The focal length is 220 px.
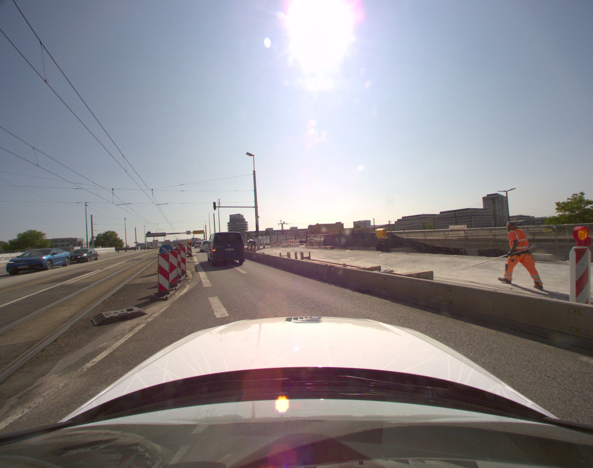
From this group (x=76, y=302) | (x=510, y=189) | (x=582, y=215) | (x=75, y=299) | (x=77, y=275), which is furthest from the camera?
(x=582, y=215)

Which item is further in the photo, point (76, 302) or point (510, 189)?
point (510, 189)

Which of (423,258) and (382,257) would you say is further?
(382,257)

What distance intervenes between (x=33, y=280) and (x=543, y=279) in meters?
20.5

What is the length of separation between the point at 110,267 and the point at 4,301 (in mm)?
8574

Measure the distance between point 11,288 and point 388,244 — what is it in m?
19.8

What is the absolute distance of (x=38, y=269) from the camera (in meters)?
15.3

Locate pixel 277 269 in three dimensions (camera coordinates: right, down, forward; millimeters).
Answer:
(-1081, 1708, 10304)

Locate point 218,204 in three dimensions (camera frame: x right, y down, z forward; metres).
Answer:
(-9.50, -3.25, 25.79)

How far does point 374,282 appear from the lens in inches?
228

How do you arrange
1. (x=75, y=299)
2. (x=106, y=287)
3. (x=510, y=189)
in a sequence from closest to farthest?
(x=75, y=299) → (x=106, y=287) → (x=510, y=189)

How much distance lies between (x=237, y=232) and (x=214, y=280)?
448 cm

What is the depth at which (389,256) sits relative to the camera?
1335 centimetres

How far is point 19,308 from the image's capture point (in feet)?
18.1

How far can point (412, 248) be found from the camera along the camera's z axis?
50.1 ft

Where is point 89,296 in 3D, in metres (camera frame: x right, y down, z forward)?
(-6.19, 1.83, 6.49)

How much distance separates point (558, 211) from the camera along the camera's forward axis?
38.6 meters

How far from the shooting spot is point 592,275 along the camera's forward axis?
6.31 metres

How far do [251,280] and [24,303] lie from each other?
6.06 meters

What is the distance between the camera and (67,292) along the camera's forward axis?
7217 mm

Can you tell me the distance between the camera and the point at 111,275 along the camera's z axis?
34.7ft

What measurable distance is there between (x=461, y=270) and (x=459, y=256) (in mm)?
3598
